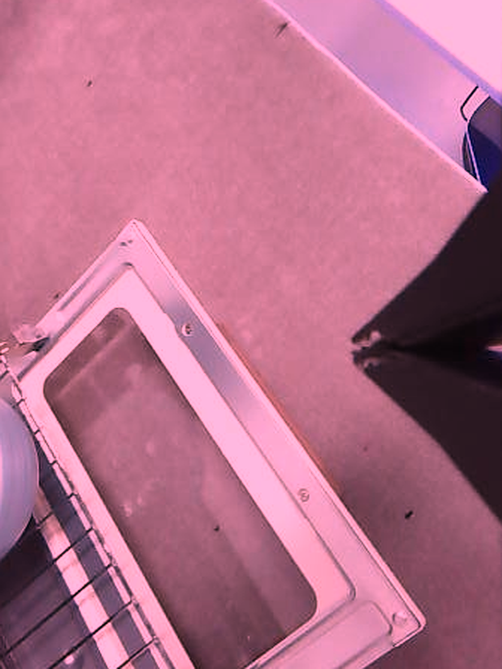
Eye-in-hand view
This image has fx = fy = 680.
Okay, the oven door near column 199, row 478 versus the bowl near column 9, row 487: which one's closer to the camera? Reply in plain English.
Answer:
That would be the bowl.
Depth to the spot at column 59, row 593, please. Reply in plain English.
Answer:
It's 407 mm away.
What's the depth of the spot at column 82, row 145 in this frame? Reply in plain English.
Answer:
Its depth is about 526 mm.
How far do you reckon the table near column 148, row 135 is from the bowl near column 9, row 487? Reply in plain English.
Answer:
~278 mm
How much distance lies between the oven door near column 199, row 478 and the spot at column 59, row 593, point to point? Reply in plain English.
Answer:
Best guess: 110 mm.
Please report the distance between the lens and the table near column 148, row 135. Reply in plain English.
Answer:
Estimated at 498 mm.
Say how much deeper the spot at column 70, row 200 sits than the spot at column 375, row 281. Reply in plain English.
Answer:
By about 118 mm.
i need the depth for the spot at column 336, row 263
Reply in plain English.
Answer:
Maybe 420 mm.
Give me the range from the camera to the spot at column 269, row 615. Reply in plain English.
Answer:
Roughly 410 mm.
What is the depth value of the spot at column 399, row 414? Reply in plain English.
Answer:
392 mm or so.
